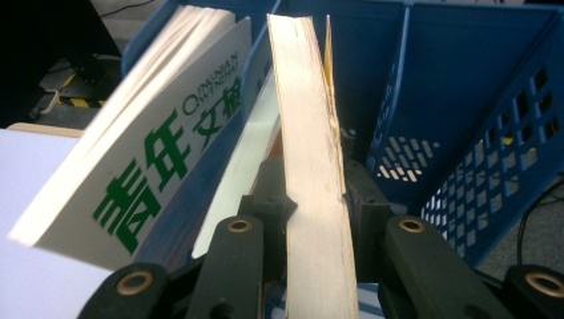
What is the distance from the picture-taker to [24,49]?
1322mm

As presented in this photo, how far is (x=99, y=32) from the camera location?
4.444ft

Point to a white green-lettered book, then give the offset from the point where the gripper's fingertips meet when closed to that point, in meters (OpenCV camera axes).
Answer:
[153,153], offset (-0.091, -0.011, 0.074)

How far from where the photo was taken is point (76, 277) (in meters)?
0.386

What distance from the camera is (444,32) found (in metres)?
0.189

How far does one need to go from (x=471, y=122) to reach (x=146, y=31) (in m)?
0.266

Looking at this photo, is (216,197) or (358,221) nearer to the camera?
(358,221)

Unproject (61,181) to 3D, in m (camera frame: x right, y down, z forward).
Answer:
(-0.111, 0.011, 0.145)

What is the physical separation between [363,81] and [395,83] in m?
0.095

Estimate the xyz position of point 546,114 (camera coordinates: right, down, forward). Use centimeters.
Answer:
(14.4, -2.4, 15.6)

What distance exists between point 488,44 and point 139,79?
0.743 ft

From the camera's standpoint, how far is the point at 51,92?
1.498m

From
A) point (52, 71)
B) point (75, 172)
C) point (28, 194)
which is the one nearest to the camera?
point (75, 172)

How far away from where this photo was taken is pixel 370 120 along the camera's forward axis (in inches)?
10.84

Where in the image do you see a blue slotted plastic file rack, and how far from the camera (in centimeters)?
(466,133), 25.8 centimeters

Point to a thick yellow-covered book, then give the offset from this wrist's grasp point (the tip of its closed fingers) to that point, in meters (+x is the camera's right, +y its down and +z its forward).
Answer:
(311,165), offset (0.000, -0.005, -0.025)

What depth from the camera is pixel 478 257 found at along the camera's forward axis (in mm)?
199

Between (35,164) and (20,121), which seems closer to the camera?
(35,164)

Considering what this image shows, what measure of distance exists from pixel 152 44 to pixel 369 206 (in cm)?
18.9

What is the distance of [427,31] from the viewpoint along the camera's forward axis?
191 mm
